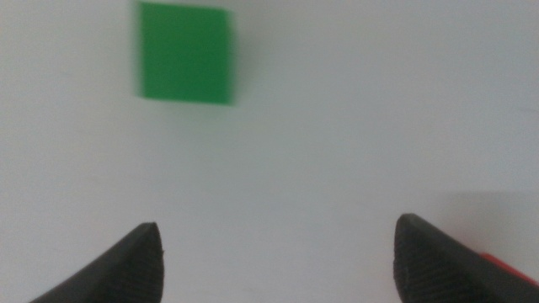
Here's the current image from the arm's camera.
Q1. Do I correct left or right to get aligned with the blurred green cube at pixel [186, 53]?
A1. left

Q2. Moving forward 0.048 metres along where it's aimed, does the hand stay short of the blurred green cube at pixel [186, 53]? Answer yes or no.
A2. yes

